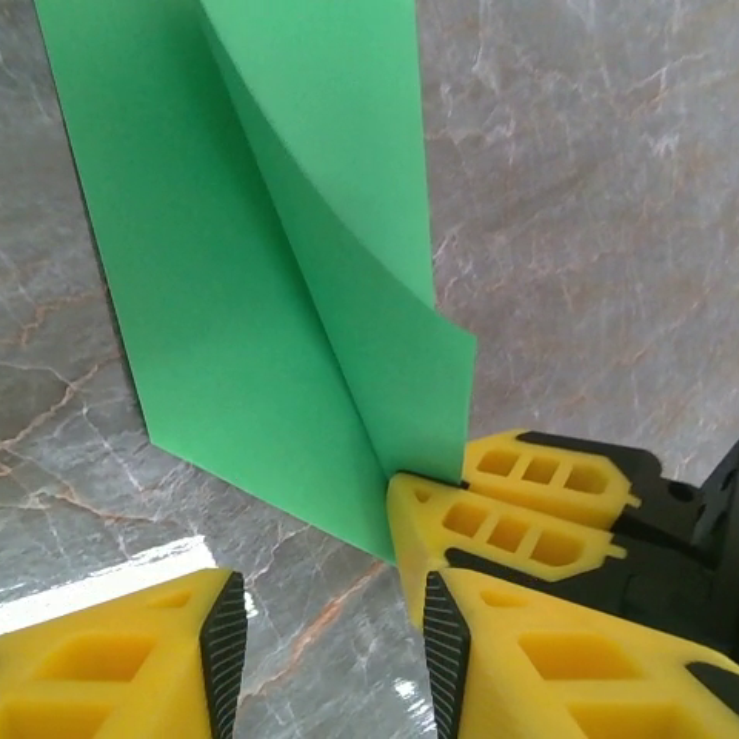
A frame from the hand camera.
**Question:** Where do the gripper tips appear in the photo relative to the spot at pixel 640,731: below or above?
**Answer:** above

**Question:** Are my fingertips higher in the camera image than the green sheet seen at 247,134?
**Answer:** nope

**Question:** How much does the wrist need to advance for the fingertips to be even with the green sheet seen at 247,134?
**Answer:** 8.0 centimetres

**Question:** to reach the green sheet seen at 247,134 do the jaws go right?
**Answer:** nope

